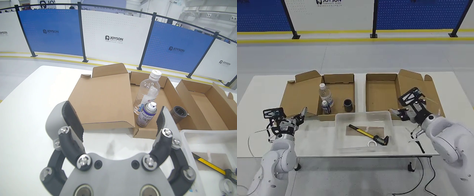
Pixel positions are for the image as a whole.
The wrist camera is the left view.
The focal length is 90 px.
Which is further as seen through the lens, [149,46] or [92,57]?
[92,57]

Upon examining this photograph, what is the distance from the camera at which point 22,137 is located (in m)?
0.258

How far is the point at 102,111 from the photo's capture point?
1.043 feet

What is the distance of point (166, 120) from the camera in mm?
96

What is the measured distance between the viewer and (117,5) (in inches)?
67.34

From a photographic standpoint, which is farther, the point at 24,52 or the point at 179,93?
the point at 24,52

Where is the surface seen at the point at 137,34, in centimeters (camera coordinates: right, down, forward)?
(45.9, -143.7, 184.7)

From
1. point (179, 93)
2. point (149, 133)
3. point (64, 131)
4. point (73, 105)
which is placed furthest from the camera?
point (179, 93)

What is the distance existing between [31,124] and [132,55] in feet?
7.676

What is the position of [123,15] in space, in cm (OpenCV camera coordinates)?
(14.0, -168.1, 162.6)

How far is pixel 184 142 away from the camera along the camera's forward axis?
0.216m

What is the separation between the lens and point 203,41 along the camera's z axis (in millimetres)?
1767

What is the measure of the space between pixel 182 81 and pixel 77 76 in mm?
581

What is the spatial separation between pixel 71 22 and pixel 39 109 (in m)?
2.301

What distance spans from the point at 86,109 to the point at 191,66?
9.722 ft

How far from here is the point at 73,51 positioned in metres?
2.195

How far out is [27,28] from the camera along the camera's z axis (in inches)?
71.89

